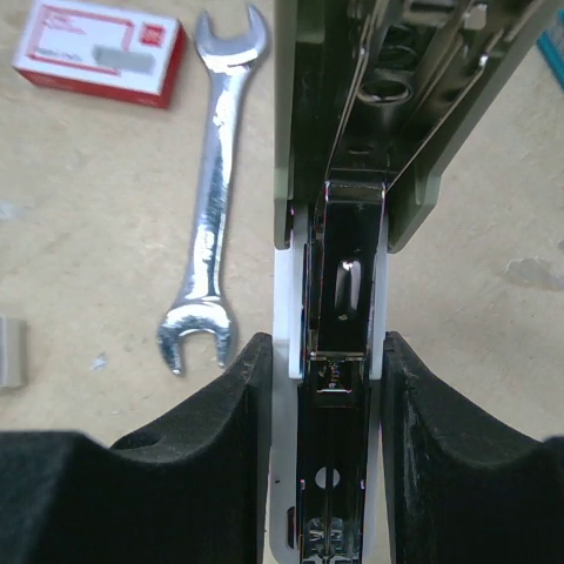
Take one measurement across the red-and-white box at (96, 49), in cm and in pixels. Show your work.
Physical span: about 7.1 cm
Endpoints: (21, 36), (178, 65)
Span in the image = sqrt((178 - 21)^2 + (65 - 36)^2) = 160 px
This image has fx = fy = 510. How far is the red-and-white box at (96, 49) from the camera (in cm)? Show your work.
Distance from the camera = focal length * physical span / span in the image = 510 * 7.1 / 160 = 22.6 cm
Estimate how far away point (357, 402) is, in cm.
11.9
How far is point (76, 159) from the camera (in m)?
0.234
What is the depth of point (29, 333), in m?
0.222
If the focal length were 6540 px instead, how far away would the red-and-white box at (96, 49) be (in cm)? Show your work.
Distance from the camera = focal length * physical span / span in the image = 6540 * 7.1 / 160 = 290.2 cm
